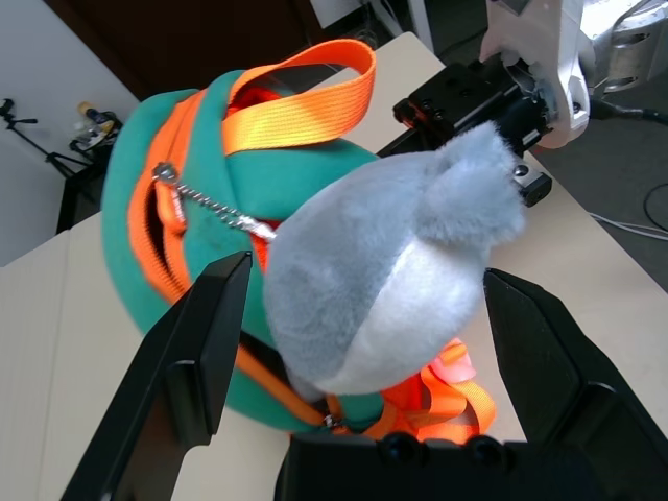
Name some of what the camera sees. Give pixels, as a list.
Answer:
- grey-white plush whale (371, 267)
- short metal chain (214, 208)
- orange loop handle (303, 111)
- zipper (151, 245)

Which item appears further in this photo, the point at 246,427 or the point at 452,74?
the point at 246,427

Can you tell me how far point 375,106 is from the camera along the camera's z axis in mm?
561

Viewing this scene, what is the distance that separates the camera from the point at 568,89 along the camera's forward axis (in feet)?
0.621

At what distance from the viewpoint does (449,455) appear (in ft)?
0.202

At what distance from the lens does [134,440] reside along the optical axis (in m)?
0.063

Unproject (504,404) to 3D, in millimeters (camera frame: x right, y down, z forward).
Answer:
(122, 108, 292)

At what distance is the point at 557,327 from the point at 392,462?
0.051 m

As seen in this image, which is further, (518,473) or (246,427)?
(246,427)

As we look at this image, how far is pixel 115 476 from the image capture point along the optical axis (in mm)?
57

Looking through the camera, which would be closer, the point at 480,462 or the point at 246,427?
the point at 480,462

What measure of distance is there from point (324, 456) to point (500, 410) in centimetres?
27.1

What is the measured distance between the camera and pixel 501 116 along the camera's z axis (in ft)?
0.676

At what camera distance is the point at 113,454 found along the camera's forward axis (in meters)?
0.060

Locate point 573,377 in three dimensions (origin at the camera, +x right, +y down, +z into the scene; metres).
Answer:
(0.046, 0.024, 0.079)

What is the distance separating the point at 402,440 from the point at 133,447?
0.134ft

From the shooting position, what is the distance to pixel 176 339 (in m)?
0.082
